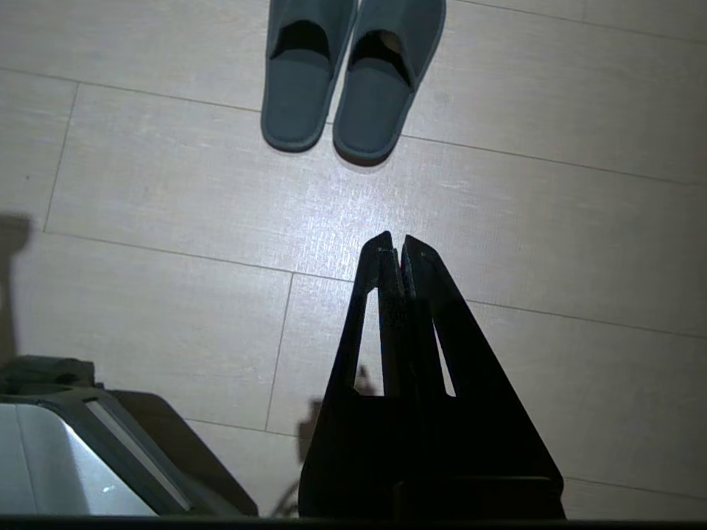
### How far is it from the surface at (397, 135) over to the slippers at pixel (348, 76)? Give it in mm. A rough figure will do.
96 millimetres.

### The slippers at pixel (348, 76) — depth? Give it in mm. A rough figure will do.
603 millimetres.

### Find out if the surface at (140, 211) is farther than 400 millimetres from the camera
Yes.

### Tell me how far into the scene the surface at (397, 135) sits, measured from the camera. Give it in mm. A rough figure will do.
600 millimetres.

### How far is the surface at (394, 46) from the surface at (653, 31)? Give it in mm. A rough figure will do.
360 millimetres.

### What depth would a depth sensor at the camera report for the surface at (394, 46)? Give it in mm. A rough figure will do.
569 millimetres.

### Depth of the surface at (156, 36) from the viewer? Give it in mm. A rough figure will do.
616 millimetres.

